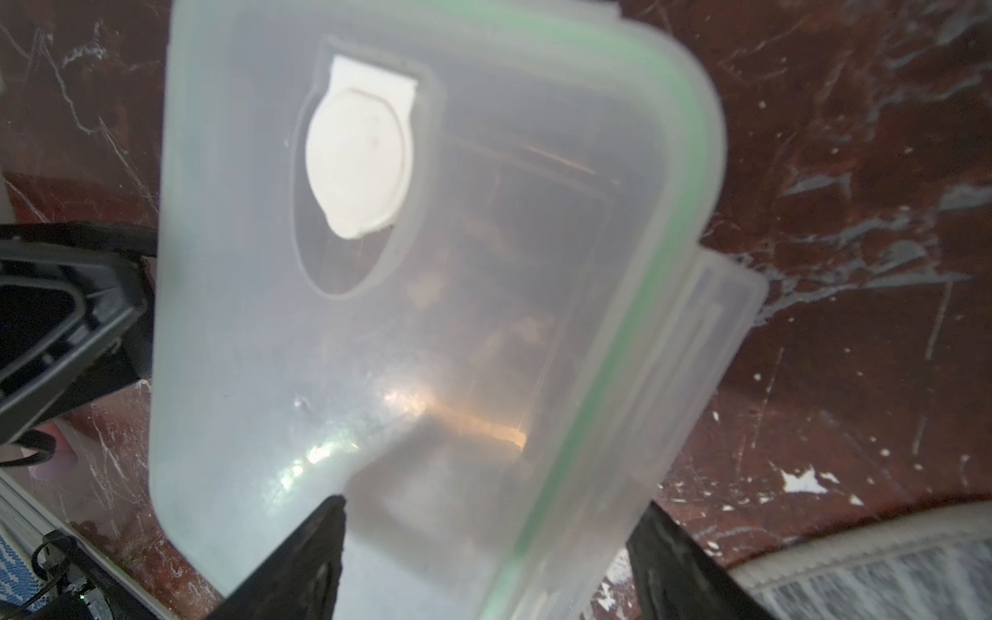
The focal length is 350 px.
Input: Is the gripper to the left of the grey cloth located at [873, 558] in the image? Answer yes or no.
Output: yes
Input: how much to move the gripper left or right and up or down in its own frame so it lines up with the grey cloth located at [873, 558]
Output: right: 12.5 centimeters and down: 2.8 centimeters
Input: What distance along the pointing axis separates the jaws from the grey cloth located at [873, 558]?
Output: 0.6 centimeters
